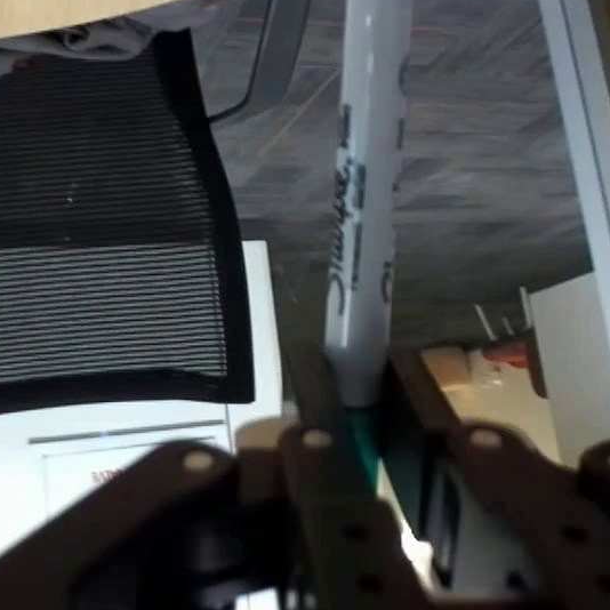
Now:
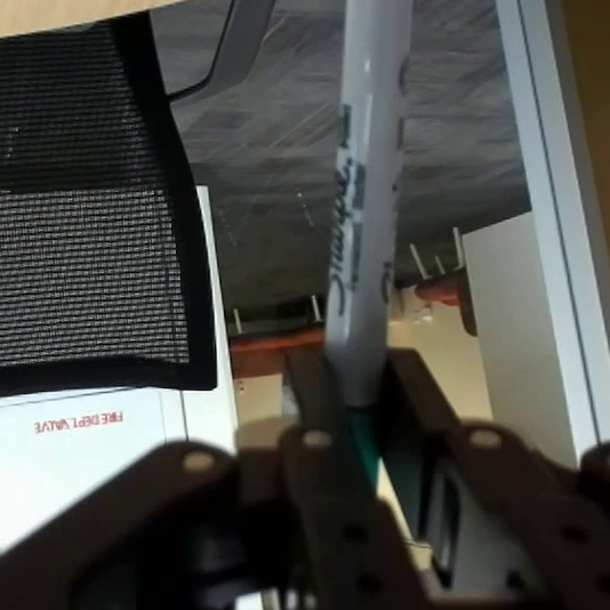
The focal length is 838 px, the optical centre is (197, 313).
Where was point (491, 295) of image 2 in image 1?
[561, 354]
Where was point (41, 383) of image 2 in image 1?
[83, 394]
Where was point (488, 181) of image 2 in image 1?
[553, 237]
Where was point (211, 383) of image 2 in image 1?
[247, 396]
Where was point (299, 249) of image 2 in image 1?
hidden
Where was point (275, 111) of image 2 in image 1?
[331, 164]
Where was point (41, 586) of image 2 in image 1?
on the gripper
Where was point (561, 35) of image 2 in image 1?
out of view
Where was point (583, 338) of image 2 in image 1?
out of view
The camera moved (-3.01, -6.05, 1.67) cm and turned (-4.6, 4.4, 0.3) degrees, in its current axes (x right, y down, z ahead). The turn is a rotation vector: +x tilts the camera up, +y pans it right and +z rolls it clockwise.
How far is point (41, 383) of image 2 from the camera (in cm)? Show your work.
Match in image 1: (83, 394)
Lens distortion: small
With the camera's turn undone = (83, 394) rotated by (4.6, -4.4, -0.3) degrees = (18, 328)
Disparity in y = 328 - 383 = -55 px
Pixels from centre = 328 - 313 = 15 px
Depth = (focal length * move down - pixels from centre * move ahead) / disparity = (838 * (-6.05) - 15 * 1.67) / (-55) = (-5069.9 - 25.05) / (-55) = -5094.95 / (-55) = 92.6 cm
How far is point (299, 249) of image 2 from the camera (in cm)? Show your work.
Match in image 1: hidden, so can't triangulate
Depth ~ 488.8 cm
